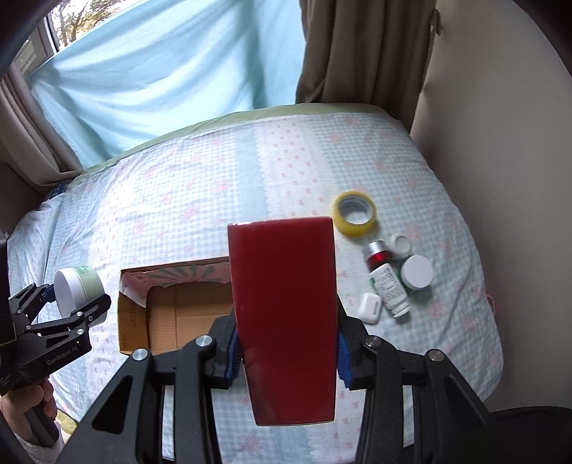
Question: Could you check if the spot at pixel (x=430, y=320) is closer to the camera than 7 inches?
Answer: no

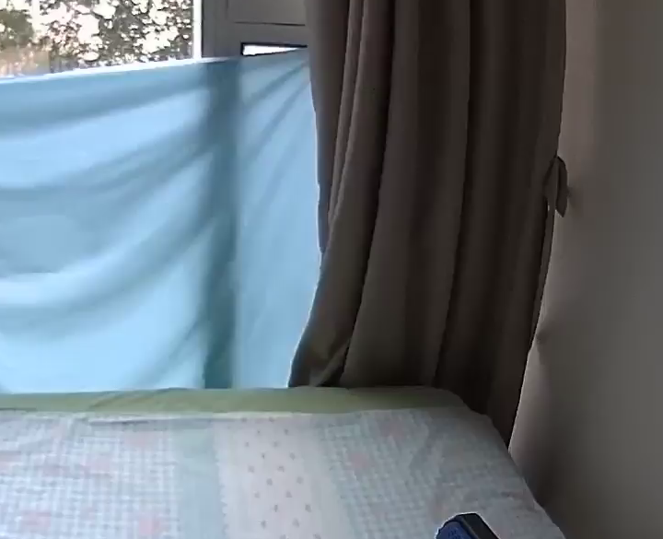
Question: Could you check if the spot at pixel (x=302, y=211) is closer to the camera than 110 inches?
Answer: yes

